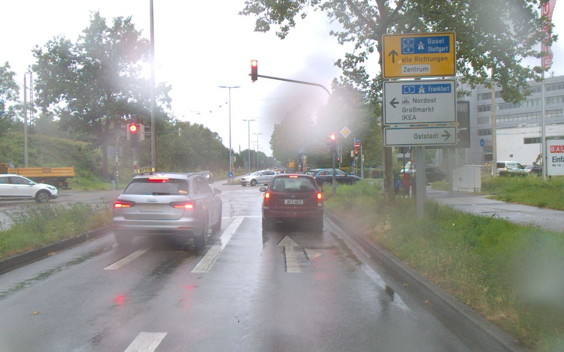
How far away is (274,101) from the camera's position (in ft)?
46.7

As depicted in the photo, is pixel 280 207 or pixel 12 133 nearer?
pixel 280 207

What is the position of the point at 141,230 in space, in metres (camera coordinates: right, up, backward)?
(-2.72, -1.01, -10.32)

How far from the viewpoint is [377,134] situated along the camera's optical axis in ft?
47.9

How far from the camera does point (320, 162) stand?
14645 millimetres

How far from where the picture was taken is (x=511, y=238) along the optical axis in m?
9.42

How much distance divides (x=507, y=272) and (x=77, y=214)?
1040cm

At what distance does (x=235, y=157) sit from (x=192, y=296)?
169ft

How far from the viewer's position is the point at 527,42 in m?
13.3

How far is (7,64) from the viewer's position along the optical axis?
53.1 meters

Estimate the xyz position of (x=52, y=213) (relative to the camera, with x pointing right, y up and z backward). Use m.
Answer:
(-4.96, -0.77, -11.57)

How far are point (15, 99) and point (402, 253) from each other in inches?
2089

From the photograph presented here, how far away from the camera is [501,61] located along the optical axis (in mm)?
13717

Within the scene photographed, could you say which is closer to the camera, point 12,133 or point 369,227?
point 369,227

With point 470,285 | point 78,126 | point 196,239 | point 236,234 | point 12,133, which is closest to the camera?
point 470,285

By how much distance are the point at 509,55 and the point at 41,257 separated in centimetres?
1206

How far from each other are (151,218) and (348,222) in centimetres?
631

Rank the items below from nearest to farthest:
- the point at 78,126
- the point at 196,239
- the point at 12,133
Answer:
the point at 196,239, the point at 12,133, the point at 78,126

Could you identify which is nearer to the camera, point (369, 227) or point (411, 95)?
point (369, 227)

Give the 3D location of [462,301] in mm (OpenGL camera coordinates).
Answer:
(2014, -1340, -5874)

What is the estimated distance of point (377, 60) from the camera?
1441 centimetres

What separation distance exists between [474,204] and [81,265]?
32.0 feet

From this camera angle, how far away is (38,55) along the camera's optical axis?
68356mm
